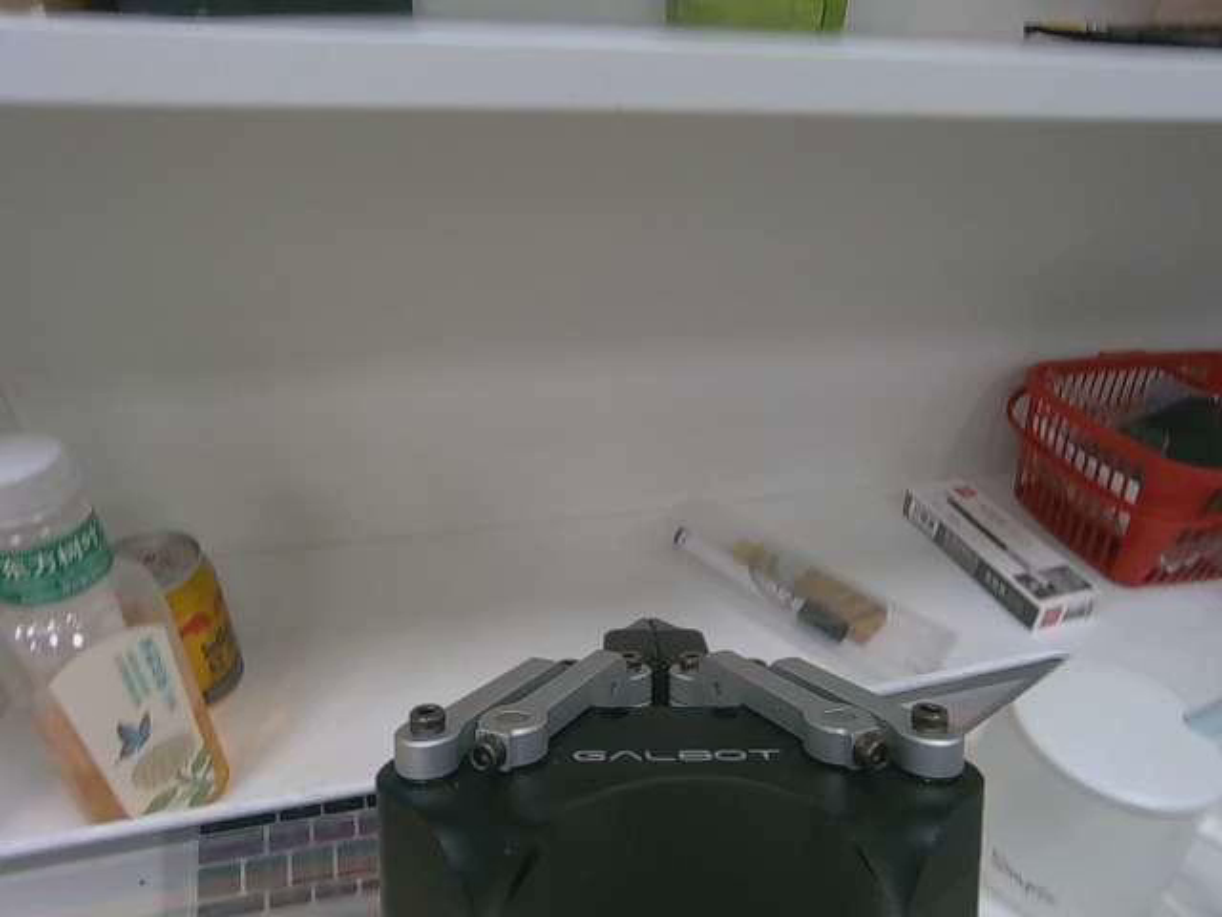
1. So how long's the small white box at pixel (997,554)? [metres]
0.146 m.
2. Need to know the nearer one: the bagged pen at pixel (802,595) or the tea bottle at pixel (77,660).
The tea bottle.
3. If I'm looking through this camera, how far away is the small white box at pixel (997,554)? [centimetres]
54.4 cm.
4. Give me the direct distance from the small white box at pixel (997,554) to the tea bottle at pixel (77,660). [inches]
21.7 in.
